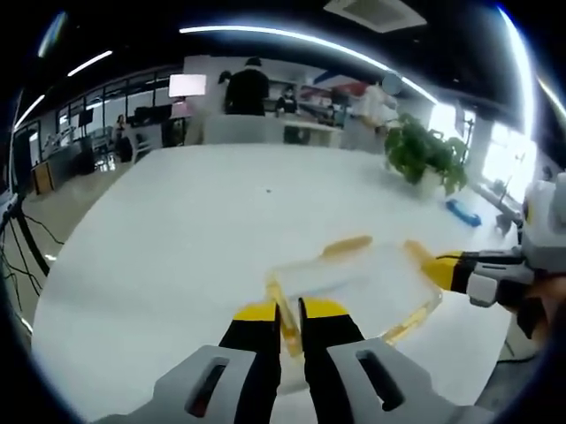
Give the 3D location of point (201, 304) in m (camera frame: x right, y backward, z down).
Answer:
(-0.101, -0.181, 0.107)

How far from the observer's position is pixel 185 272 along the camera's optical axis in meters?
0.215

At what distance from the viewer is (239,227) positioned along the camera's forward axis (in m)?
0.316

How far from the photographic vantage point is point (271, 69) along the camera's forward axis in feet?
12.770

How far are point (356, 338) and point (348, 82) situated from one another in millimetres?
6159

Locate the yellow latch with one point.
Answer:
(285, 325)

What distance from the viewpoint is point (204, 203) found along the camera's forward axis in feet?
1.211

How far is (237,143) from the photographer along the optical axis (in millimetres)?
943

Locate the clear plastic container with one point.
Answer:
(358, 282)

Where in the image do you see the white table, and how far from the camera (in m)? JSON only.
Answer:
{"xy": [195, 222], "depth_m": 0.311}

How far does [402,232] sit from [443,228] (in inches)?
7.66

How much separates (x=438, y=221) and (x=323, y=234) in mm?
408

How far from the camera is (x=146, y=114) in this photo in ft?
10.017

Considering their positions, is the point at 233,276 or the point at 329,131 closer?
the point at 233,276

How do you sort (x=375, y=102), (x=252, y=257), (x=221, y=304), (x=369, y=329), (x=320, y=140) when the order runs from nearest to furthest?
(x=369, y=329)
(x=221, y=304)
(x=252, y=257)
(x=375, y=102)
(x=320, y=140)

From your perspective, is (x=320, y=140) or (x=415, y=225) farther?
(x=320, y=140)

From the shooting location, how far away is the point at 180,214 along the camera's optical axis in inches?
12.84

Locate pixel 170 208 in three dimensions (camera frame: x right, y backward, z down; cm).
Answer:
(-24.9, -33.9, -0.8)

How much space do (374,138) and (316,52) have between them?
13.730 ft

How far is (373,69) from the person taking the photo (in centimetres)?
371.9
